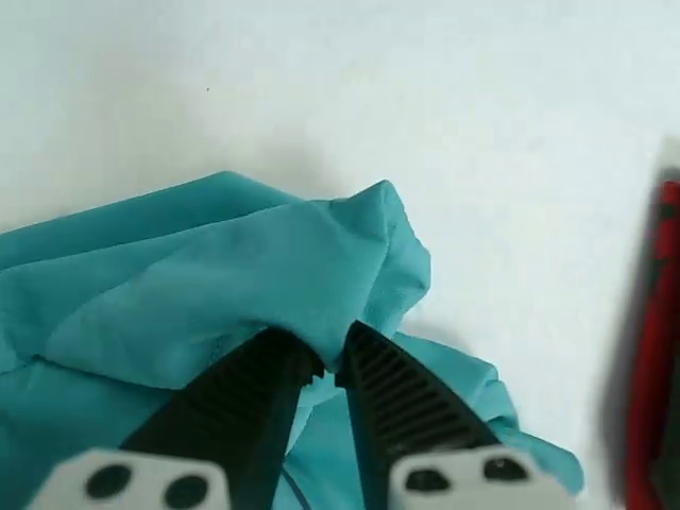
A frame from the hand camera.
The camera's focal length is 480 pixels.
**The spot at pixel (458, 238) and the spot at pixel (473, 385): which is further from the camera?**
The spot at pixel (458, 238).

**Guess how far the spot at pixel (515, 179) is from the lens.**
8.4 inches.

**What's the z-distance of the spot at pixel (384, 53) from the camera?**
8.8 inches.

